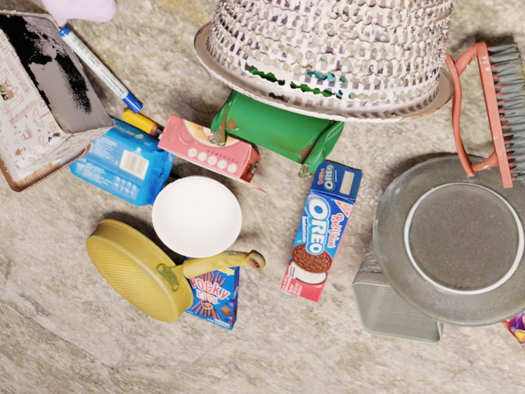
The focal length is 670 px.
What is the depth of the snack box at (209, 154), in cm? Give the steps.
Edges: (158, 146), (264, 190)
Physical size: about 13.8 cm
Apparent size = sqrt((264 - 158)^2 + (190 - 146)^2) = 115 px
Distance from the camera = focal length * physical size / apparent size = 670 * 13.8 / 115 = 80.4 cm
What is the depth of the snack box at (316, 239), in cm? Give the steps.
Edges: (341, 164), (298, 296)
Physical size: about 17.6 cm
Apparent size = sqrt((341 - 298)^2 + (296 - 164)^2) = 139 px
Distance from the camera = focal length * physical size / apparent size = 670 * 17.6 / 139 = 84.8 cm
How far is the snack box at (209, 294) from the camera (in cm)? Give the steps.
Edges: (227, 267), (227, 329)
Physical size: about 9.6 cm
Apparent size = 329 - 267 = 62 px
Distance from the camera = focal length * physical size / apparent size = 670 * 9.6 / 62 = 103.7 cm
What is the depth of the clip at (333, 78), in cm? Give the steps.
Edges: (319, 59), (353, 95)
Physical size: about 5.5 cm
Apparent size = sqrt((353 - 319)^2 + (95 - 59)^2) = 50 px
Distance from the camera = focal length * physical size / apparent size = 670 * 5.5 / 50 = 73.7 cm
